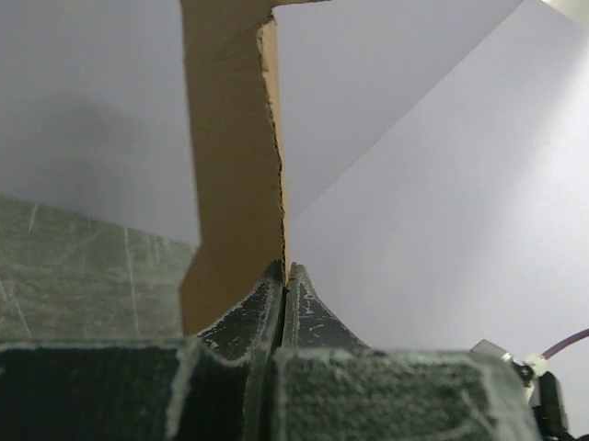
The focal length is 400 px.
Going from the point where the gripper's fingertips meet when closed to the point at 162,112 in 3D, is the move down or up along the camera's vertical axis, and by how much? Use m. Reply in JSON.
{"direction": "up", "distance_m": 0.176}

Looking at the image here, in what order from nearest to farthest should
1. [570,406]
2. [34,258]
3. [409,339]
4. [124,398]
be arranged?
[124,398], [34,258], [570,406], [409,339]

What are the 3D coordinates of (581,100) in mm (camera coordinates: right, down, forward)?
(545, -228, 732)

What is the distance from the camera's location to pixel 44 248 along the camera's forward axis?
0.521 metres

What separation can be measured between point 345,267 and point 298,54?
46.2 cm

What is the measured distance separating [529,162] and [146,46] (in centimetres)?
69.4

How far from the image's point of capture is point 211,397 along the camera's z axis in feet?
0.139

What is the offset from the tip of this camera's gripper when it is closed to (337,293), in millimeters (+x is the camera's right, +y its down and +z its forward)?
(98, 145, 734)

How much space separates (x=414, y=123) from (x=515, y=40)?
0.263 meters

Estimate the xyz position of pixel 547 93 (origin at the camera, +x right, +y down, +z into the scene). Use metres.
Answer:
(0.500, -0.252, 0.764)

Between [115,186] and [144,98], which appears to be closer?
[144,98]

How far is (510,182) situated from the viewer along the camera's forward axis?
0.758 metres

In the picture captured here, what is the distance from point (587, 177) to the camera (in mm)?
695

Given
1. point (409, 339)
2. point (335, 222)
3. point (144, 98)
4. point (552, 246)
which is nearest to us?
point (144, 98)

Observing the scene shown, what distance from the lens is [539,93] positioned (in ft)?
2.533

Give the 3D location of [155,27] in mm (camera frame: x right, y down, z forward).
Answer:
(-170, -239, 493)

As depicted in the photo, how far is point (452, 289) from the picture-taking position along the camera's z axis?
763 millimetres

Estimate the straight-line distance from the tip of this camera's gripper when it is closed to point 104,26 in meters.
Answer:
0.453

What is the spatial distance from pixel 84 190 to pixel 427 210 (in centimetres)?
63.7

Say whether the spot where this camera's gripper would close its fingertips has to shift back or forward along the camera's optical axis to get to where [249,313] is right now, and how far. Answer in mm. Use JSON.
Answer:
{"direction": "back", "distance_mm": 56}

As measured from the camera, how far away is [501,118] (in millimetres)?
798

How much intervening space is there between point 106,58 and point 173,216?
323 mm

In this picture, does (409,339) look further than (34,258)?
Yes

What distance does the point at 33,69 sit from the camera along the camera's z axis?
0.457m

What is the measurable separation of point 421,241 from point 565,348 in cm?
31.1

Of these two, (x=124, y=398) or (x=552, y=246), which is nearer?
(x=124, y=398)

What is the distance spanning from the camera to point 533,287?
695 millimetres
